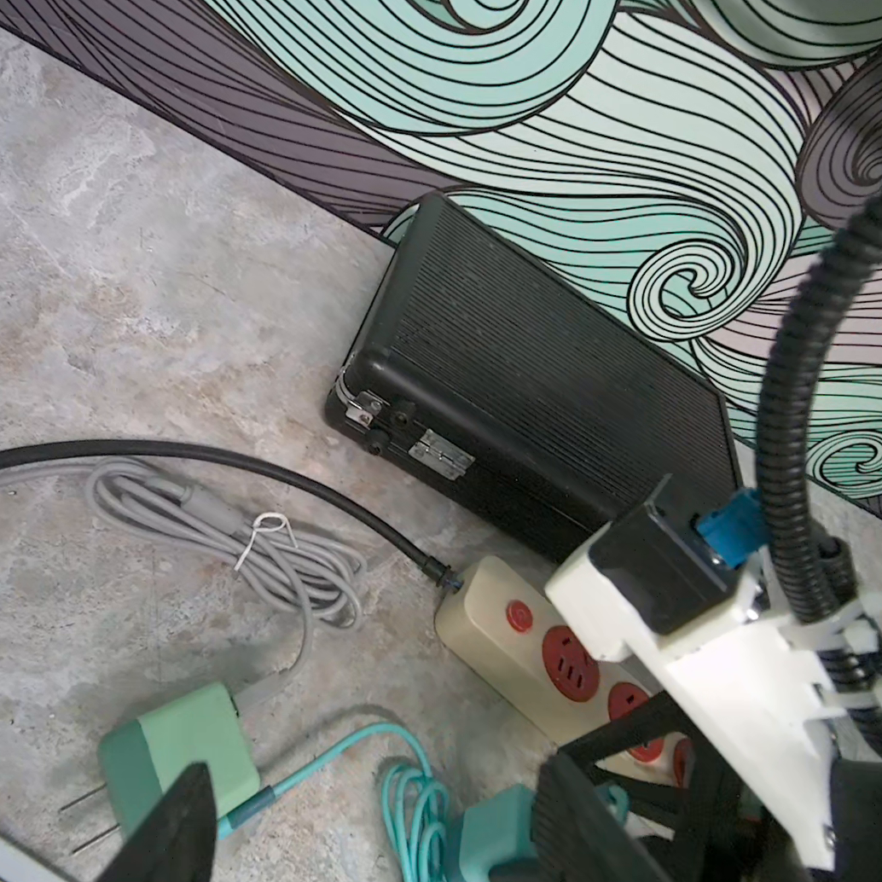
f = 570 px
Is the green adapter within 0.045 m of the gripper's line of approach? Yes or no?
No
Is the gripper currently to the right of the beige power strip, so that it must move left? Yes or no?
No
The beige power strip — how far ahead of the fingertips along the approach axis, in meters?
Approximately 0.163 m
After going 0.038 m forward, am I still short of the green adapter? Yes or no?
Yes
